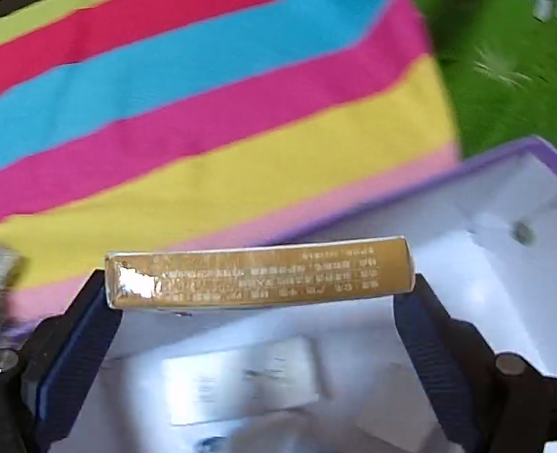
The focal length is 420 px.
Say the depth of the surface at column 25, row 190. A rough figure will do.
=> 8 inches
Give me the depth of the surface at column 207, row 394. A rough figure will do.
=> 9 inches
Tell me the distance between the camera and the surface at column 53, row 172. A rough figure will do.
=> 8 inches
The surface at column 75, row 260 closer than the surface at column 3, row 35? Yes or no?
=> yes
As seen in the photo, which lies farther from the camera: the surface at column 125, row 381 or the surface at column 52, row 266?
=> the surface at column 125, row 381
